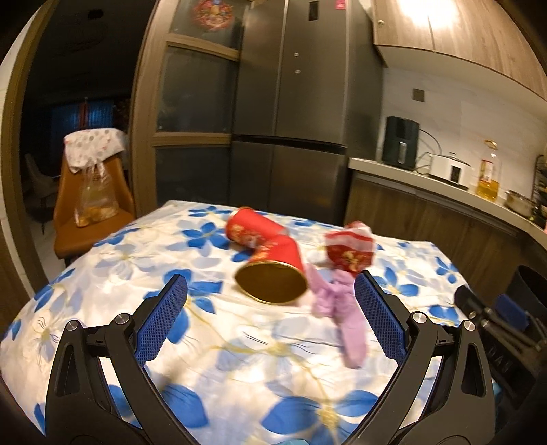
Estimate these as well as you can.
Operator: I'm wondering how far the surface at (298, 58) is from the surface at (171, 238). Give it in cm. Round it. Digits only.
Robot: 98
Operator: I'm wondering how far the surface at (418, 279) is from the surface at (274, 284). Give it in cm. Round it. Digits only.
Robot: 27
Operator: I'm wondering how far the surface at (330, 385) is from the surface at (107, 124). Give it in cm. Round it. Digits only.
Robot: 358
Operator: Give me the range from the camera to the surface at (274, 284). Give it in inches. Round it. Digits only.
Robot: 9
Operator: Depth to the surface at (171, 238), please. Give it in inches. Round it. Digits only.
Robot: 13
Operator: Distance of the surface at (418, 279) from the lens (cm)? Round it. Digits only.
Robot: 29
